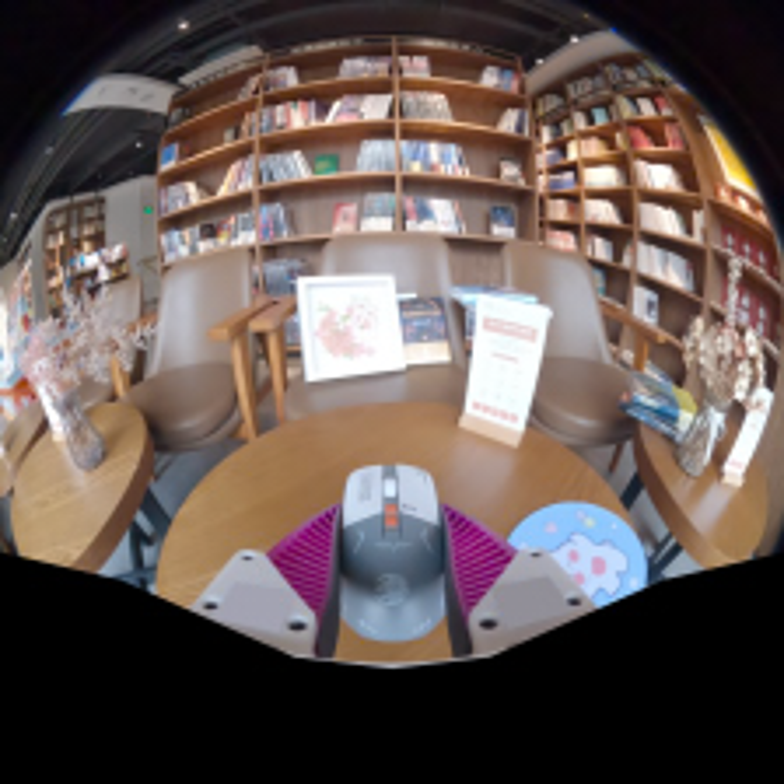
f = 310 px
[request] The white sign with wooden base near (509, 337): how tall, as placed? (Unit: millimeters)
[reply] 204 millimetres
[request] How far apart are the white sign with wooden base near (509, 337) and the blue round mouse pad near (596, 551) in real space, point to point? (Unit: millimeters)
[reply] 307 millimetres
